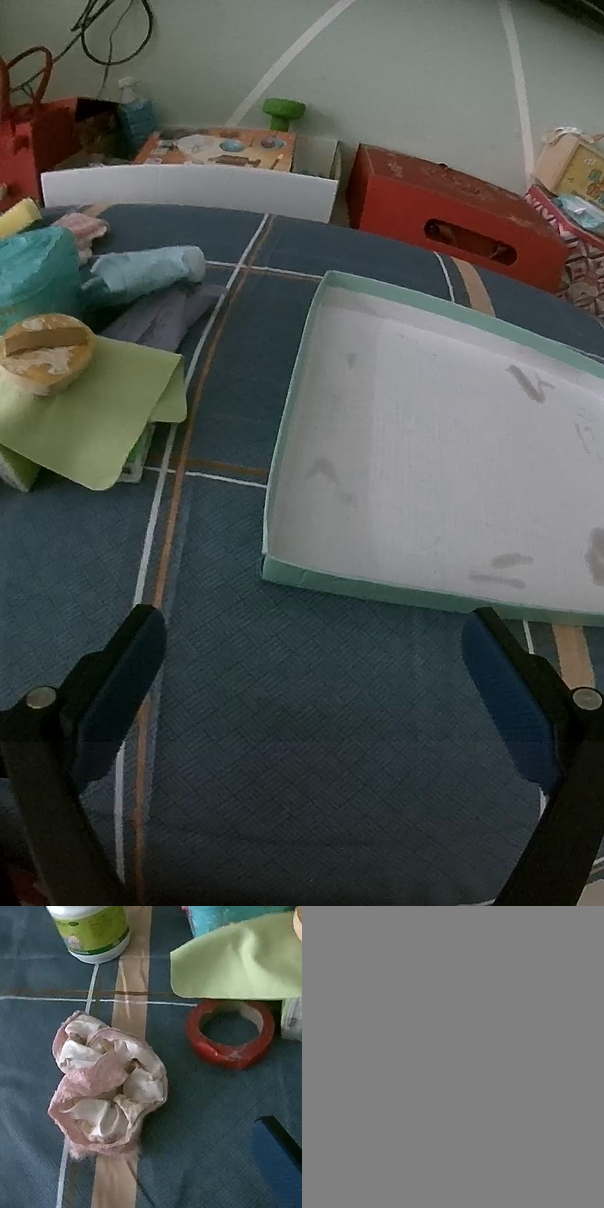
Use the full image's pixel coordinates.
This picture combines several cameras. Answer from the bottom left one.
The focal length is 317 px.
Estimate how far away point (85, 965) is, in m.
0.265
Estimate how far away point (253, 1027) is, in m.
0.204
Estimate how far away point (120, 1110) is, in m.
0.174
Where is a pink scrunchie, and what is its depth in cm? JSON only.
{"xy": [109, 1086], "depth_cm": 17.3}
